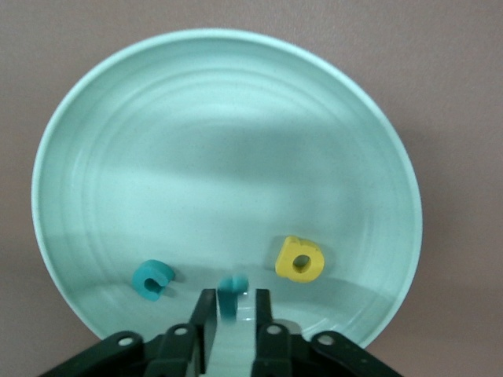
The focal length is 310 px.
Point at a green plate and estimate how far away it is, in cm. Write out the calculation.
Location: (228, 126)
Edge pixels: (32, 179), (418, 192)
Size in pixels = √((418 − 32)² + (192 − 179)²) = 386 px
True size ≈ 18.6 cm
Distance from the camera = focal length × true size / size in pixels = 310 × 18.6 / 386 = 14.9 cm
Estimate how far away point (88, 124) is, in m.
0.150
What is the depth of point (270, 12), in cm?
14.5
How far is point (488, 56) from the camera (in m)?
0.144
